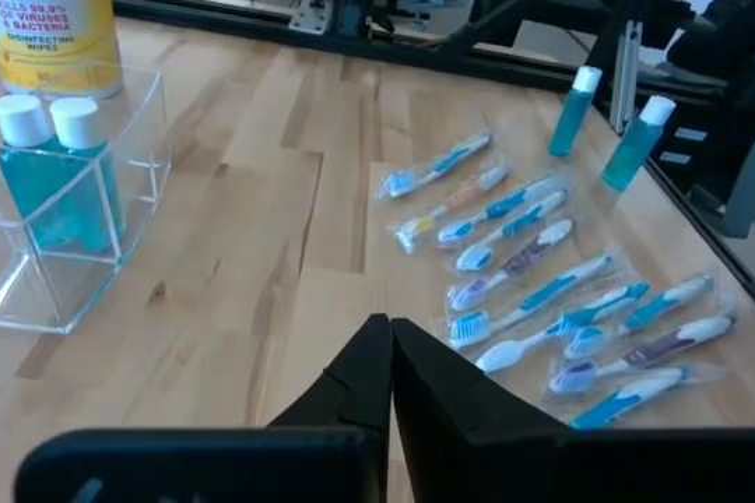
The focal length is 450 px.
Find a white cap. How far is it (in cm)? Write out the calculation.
Location: (17, 109)
Opposite edges: (12, 96), (31, 145)
Size in the image = √((31 − 12)² + (145 − 96)²) = 53 px
Actual size ≈ 2.7 cm
Distance from the camera = focal length × actual size ÷ size in the image = 450 × 2.7 ÷ 53 = 22.9 cm
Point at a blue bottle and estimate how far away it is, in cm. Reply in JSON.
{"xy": [579, 97], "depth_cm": 46.9}
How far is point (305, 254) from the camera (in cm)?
32.3
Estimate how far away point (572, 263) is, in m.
0.363
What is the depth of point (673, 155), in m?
0.713
